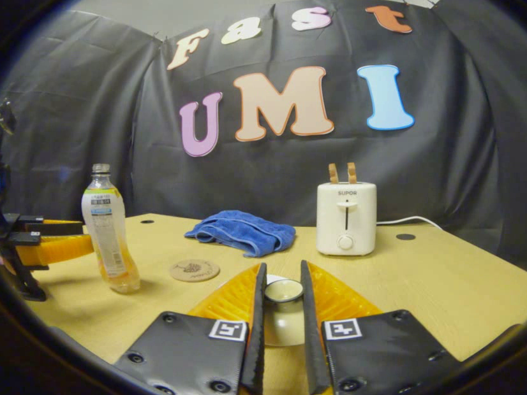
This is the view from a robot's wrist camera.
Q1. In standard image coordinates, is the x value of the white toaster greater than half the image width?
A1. yes

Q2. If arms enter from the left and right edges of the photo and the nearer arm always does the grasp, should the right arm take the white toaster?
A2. yes

